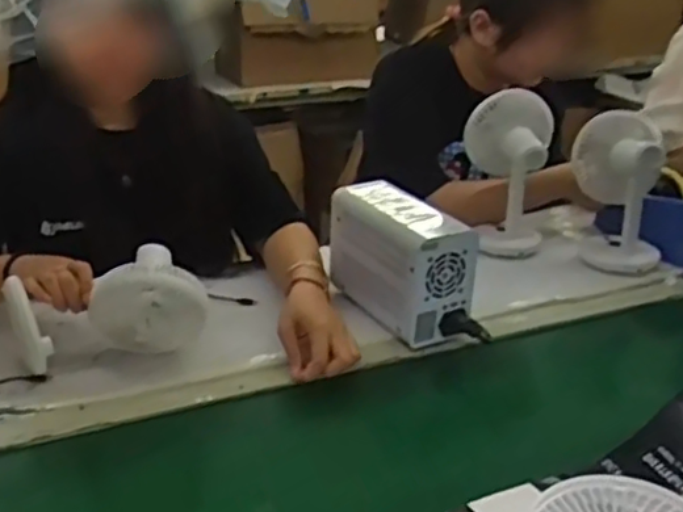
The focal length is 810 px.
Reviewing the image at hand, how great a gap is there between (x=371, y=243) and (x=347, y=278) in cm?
8.0

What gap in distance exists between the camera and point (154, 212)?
1155 millimetres

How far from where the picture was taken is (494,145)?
1244 mm

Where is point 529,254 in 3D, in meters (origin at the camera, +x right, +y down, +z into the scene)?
(0.300, -0.003, 1.297)

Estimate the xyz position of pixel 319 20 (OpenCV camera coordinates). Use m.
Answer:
(-0.070, -0.759, 2.593)

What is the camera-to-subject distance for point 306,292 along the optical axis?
3.172ft

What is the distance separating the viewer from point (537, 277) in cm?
126.5

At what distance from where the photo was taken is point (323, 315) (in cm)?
93.0

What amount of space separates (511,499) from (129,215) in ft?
2.241

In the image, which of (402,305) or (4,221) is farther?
(4,221)

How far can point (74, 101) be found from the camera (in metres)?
1.091

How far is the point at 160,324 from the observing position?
913 millimetres

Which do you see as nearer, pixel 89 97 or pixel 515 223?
pixel 89 97

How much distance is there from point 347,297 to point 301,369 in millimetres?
192

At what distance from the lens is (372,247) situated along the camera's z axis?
3.352ft

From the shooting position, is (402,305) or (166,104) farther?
(166,104)

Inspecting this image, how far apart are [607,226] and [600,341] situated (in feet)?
0.589

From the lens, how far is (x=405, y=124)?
144.4 cm

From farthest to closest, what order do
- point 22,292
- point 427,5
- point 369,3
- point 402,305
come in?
point 427,5
point 369,3
point 402,305
point 22,292

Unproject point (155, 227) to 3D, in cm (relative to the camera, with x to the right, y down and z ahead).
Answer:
(-27.0, -4.1, 115.8)

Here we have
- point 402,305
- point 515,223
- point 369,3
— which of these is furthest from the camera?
point 369,3

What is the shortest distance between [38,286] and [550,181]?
2.545 ft

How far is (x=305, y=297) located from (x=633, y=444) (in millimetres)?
388
